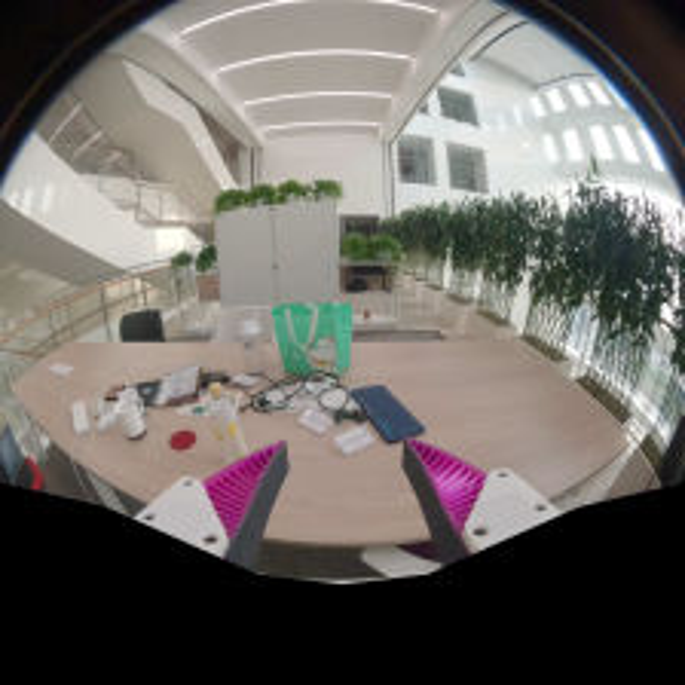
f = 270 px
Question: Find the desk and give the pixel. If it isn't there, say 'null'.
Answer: (460, 392)

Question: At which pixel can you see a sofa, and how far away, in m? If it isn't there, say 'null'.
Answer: null

